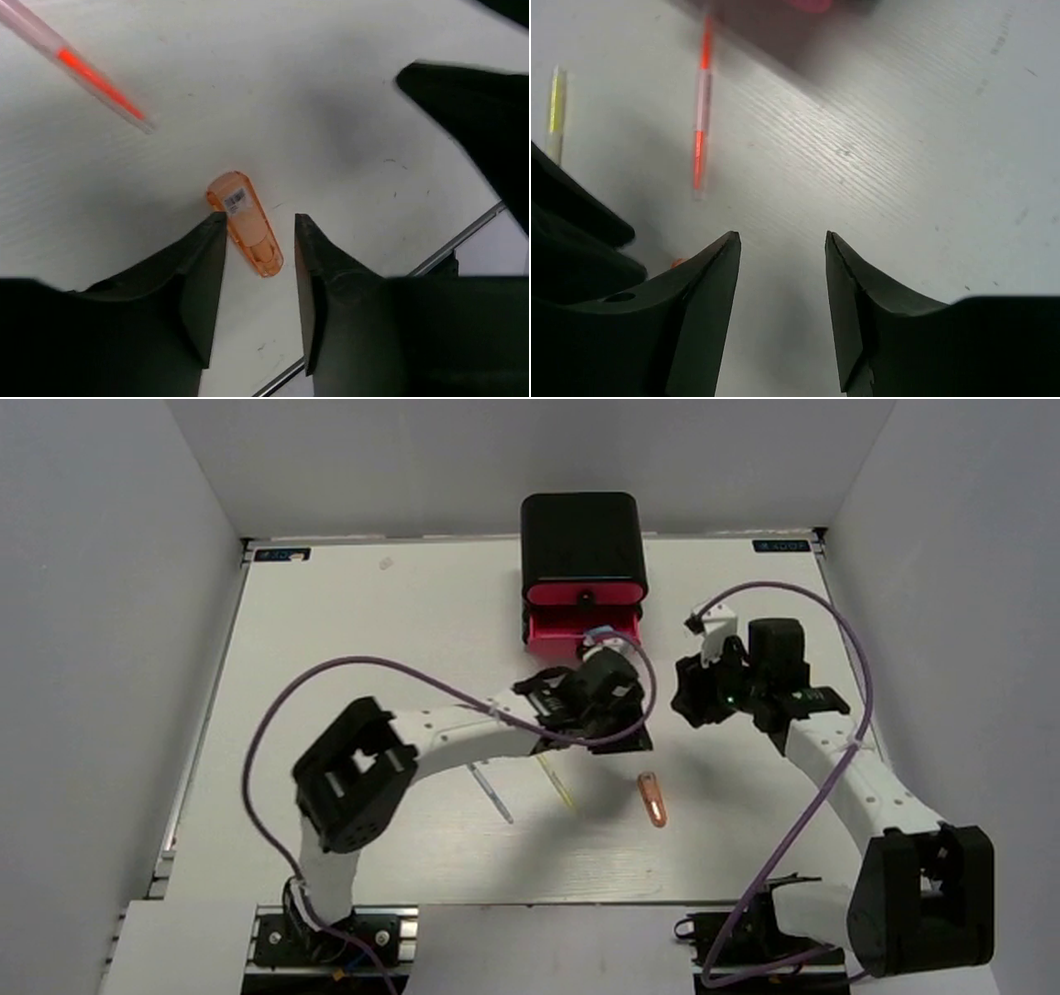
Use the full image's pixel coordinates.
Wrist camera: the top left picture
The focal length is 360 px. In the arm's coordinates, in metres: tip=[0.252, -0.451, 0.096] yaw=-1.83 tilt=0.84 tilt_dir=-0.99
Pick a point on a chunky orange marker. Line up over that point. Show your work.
Chunky orange marker: at (246, 235)
Where the gripper would land: (187, 179)
Gap right in the image ≈ 0.033 m
Gap up in the image ≈ -0.041 m
Image right, in the arm's axes = (cos(yaw), sin(yaw)) = (cos(-1.83), sin(-1.83)) = (-0.256, -0.967)
Image up, in the arm's axes = (-sin(yaw), cos(yaw)) = (0.967, -0.256)
Move = gap right × image right + gap up × image up = 0.033 × (-0.256, -0.967) + (-0.041) × (0.967, -0.256) = (-0.048, -0.021) m
Goal = tip + move = (0.252, -0.451) + (-0.048, -0.021) = (0.204, -0.472) m
Length of the move = √((-0.048)² + (-0.021)²) = 0.052 m
Lined up before moving (within 0.02 m)? 0.052 ≥ 0.02, so no
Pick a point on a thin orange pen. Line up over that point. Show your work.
Thin orange pen: at (83, 69)
Where the gripper would land: (187, 179)
Gap right in the image ≈ -0.047 m
Gap up in the image ≈ 0.061 m
Image right, in the arm's axes = (cos(yaw), sin(yaw)) = (cos(-1.83), sin(-1.83)) = (-0.256, -0.967)
Image up, in the arm's axes = (-sin(yaw), cos(yaw)) = (0.967, -0.256)
Move = gap right × image right + gap up × image up = -0.047 × (-0.256, -0.967) + 0.061 × (0.967, -0.256) = (0.071, 0.030) m
Goal = tip + move = (0.252, -0.451) + (0.071, 0.030) = (0.323, -0.421) m
Length of the move = √(0.071² + 0.030²) = 0.077 m
Lined up before moving (within 0.02 m)? 0.077 ≥ 0.02, so no
